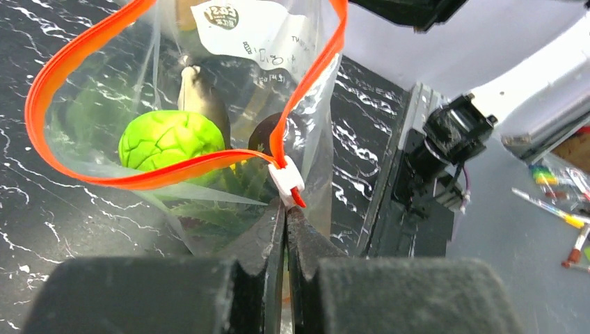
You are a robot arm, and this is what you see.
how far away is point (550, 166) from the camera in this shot Roughly 685 mm from the viewpoint.
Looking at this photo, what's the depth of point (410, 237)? About 451 mm from the camera.
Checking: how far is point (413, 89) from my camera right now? It's roughly 714 mm from the lens.
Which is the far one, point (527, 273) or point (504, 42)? Looks like point (504, 42).
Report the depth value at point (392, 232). Somewhere near 447 mm.
